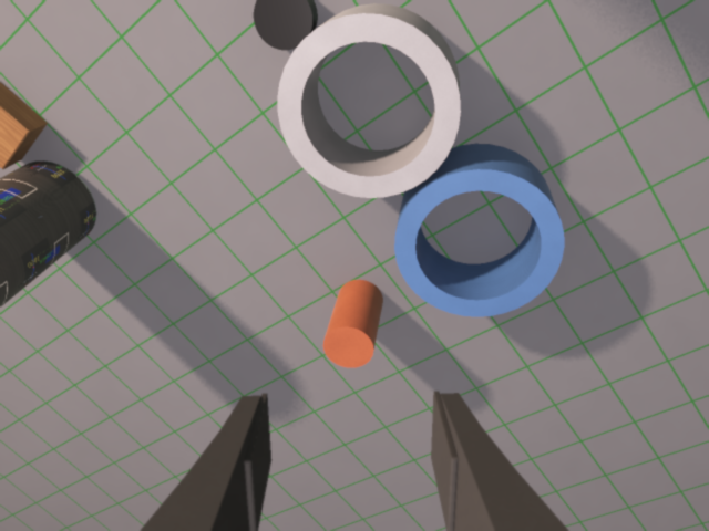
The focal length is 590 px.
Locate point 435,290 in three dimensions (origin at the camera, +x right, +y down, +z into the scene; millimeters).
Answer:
(53, 16, 382)

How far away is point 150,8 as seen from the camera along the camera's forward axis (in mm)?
368

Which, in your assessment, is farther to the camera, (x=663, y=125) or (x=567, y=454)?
(x=567, y=454)

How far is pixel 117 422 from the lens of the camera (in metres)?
0.562

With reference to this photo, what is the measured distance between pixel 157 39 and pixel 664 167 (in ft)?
1.085

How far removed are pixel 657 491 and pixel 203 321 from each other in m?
0.412

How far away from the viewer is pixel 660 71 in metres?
0.343

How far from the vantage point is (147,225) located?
447mm

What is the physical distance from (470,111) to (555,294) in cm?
14.9

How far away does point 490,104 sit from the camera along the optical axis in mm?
366

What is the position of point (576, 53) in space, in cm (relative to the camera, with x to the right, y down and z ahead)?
(13.0, -12.4, 34.5)

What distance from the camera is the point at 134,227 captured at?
450 millimetres

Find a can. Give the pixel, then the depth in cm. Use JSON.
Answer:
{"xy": [40, 221], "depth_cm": 38.4}

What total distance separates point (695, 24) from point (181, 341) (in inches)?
16.82

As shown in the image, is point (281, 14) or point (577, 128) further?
point (577, 128)

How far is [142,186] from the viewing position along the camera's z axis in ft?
1.414

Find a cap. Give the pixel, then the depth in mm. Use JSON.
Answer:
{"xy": [285, 21], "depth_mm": 345}

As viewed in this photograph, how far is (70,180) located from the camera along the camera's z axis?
0.422 metres

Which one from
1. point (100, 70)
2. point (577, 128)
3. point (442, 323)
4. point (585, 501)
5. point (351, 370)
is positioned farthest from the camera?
point (585, 501)

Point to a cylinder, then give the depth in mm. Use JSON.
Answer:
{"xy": [353, 324], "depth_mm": 393}
